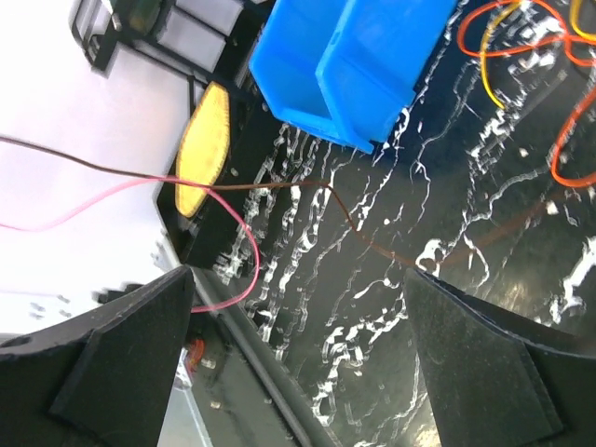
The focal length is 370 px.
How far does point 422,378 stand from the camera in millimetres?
282

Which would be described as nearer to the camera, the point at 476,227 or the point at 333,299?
the point at 476,227

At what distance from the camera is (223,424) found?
17.86 inches

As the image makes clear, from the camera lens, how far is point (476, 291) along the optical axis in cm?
26.8

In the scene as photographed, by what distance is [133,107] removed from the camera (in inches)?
26.62

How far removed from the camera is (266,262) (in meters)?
0.480

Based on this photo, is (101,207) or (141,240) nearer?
(101,207)

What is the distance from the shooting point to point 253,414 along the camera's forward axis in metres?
0.418

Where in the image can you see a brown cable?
(279, 184)

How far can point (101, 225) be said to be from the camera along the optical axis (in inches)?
28.90

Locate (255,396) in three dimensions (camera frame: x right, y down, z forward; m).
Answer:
(-0.054, 0.198, 0.426)

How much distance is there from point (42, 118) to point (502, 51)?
0.690 m

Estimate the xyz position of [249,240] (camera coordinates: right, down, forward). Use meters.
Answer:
(-0.076, 0.019, 0.528)

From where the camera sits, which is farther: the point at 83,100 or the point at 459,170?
the point at 83,100

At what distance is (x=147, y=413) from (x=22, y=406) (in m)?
0.052

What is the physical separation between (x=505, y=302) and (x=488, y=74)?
18.9cm

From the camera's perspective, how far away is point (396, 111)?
364mm
